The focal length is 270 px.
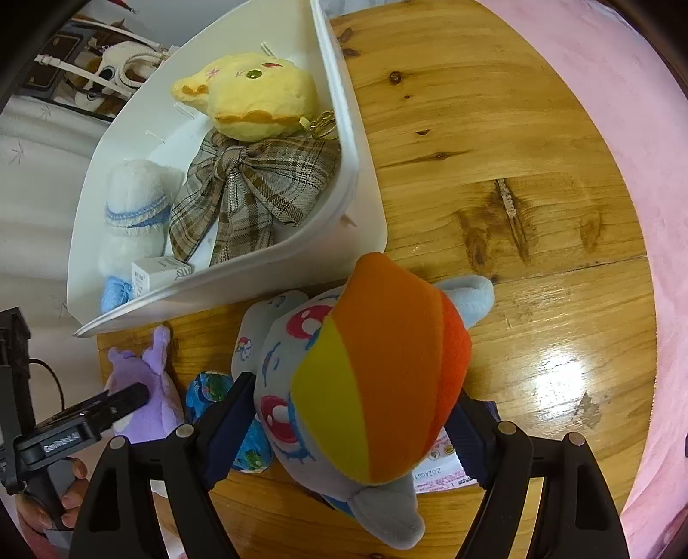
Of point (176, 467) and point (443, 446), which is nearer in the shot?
point (176, 467)

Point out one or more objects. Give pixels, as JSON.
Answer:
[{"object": "pink bedspread", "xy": [637, 129]}, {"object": "bin", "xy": [357, 202]}, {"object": "rainbow mane", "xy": [366, 387]}]

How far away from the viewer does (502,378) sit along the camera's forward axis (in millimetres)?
120

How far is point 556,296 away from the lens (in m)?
0.111

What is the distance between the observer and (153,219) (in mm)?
179

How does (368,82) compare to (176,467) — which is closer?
(176,467)

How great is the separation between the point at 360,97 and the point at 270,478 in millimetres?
294

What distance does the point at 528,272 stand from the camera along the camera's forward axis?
0.384 feet

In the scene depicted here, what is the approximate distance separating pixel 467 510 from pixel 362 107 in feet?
0.921

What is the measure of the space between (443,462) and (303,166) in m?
0.174

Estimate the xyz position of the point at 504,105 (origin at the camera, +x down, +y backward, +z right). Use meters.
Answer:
(-0.129, -0.119, 0.104)

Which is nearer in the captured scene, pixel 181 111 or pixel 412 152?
pixel 412 152

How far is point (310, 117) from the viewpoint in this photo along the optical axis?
0.460ft

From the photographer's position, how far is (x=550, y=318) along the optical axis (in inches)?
4.39

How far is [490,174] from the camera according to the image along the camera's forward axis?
0.408 feet

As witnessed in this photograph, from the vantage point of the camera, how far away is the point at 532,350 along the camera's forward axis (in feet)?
0.376

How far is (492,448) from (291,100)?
0.193 metres

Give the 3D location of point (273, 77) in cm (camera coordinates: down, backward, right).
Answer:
(-13.0, -11.1, -4.5)
